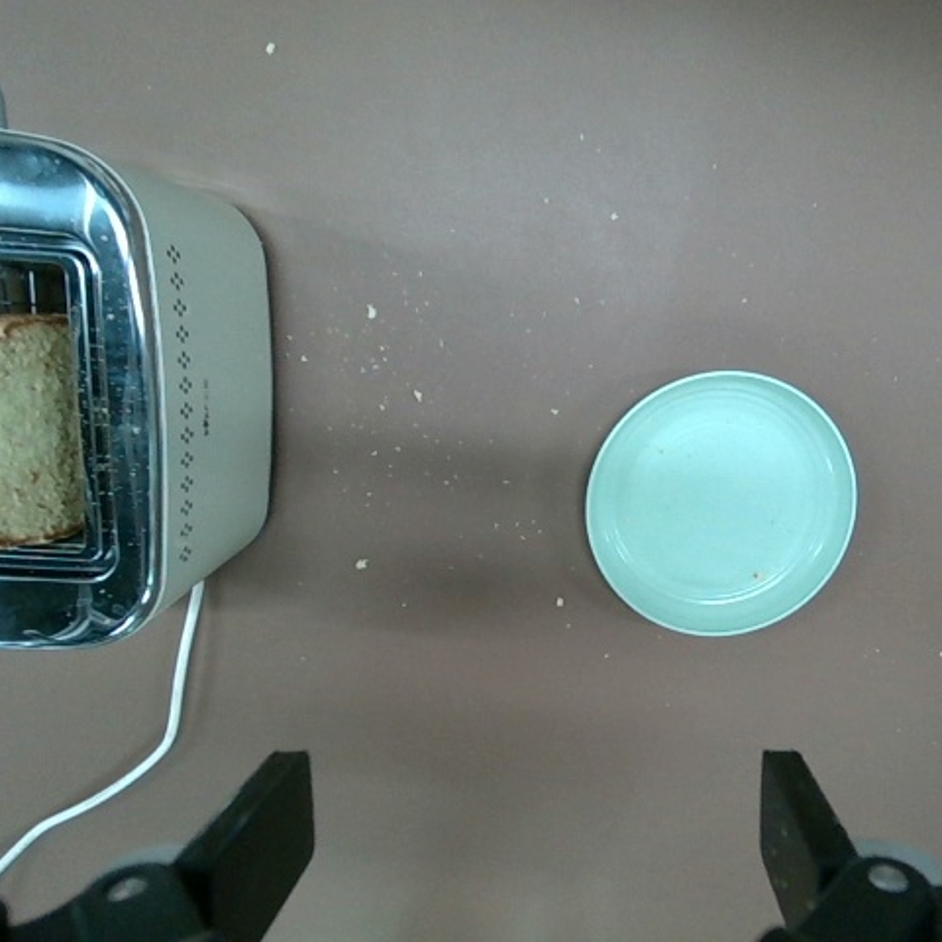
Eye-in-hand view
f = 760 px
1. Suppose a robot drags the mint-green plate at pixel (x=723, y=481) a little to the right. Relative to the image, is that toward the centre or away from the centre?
Away from the centre.
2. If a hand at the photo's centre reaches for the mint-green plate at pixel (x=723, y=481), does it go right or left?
Right.
